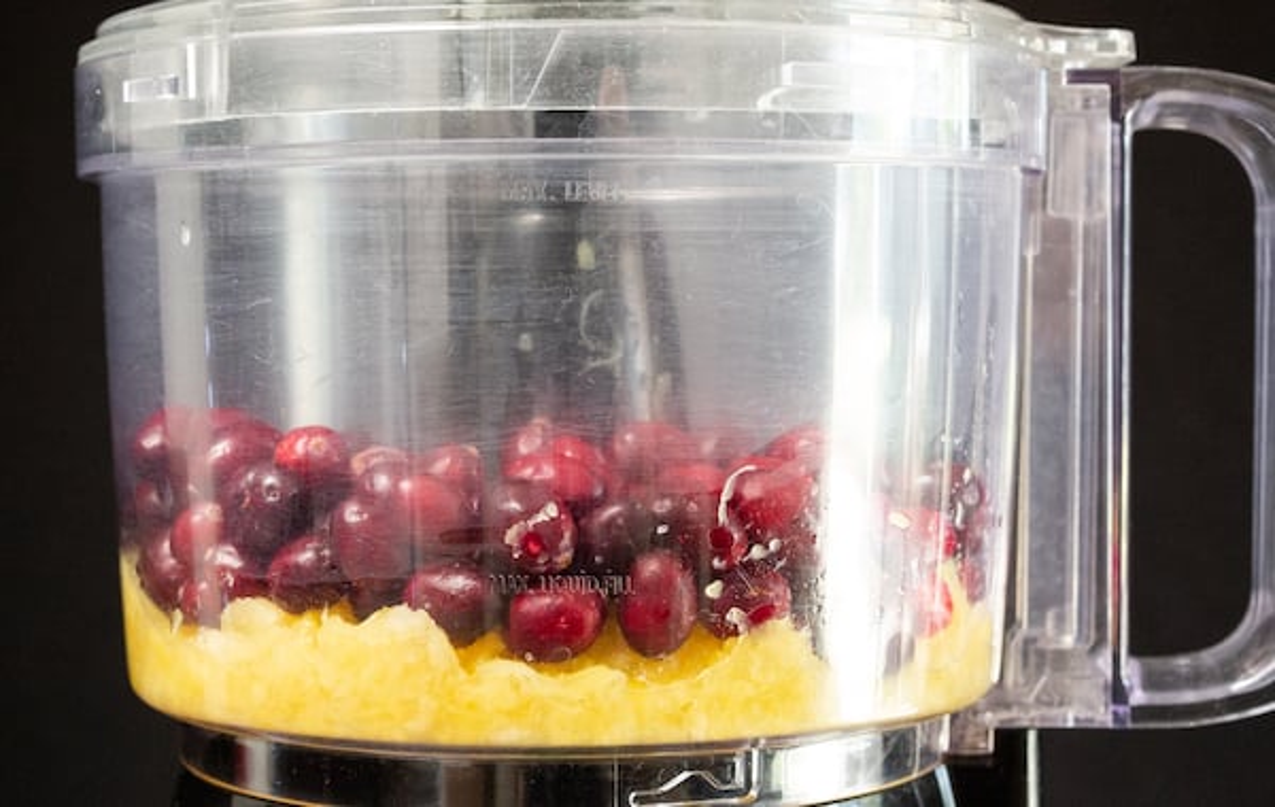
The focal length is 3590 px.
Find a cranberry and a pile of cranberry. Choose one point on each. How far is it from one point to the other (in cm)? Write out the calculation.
Cranberry: pixel (657, 604), depth ~ 71.3 cm
Pile of cranberry: pixel (508, 529), depth ~ 71.3 cm
Offset in the image plane ~ 3.3 cm
Depth offset = 71.3 - 71.3 = 0.0 cm
Straight-line distance = sqrt(offset in the image plane**2 + depth offset**2) = sqrt(3.3**2 + 0.0**2) = 3.3 cm
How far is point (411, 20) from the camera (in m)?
0.723
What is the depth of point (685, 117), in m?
0.716
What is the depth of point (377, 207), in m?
0.724
